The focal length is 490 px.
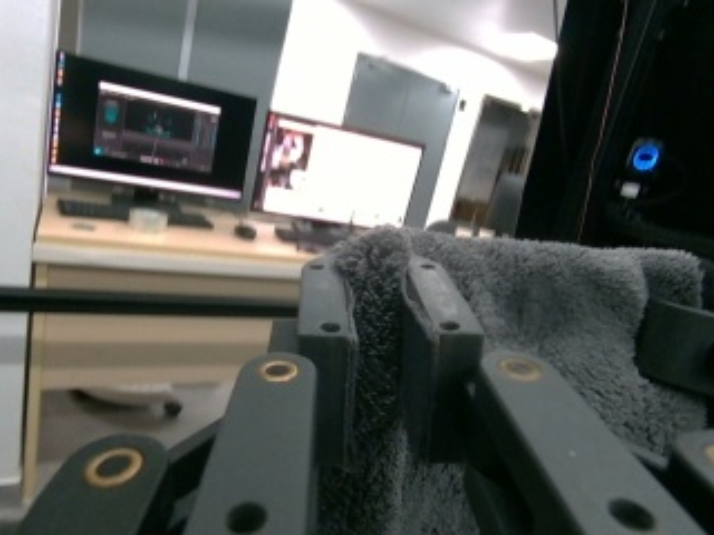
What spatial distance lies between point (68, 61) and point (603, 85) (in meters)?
1.51

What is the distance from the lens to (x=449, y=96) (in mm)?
5844

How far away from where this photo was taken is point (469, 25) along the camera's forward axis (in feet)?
16.48

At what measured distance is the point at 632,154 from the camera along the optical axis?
1.43 metres

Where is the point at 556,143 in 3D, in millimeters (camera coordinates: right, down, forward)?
(547, -342, 1383)

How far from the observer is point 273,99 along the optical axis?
73.03 inches

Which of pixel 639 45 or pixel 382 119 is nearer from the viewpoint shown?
pixel 639 45

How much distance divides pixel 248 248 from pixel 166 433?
75.3 cm

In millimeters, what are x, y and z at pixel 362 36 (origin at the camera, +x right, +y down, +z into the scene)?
(47, -2364, 4963)

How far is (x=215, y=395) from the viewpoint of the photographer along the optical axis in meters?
1.93

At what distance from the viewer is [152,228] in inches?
50.62

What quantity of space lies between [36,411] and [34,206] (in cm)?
53.9

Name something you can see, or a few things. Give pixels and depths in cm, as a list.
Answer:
- black frame bar [54,299]: 82.2 cm
- plush towel [558,324]: 15.7 cm

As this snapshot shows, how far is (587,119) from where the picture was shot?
1.41 meters

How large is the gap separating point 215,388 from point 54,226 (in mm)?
1046

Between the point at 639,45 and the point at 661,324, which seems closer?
the point at 661,324

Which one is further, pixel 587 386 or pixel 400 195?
pixel 400 195

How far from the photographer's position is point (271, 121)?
5.386 ft
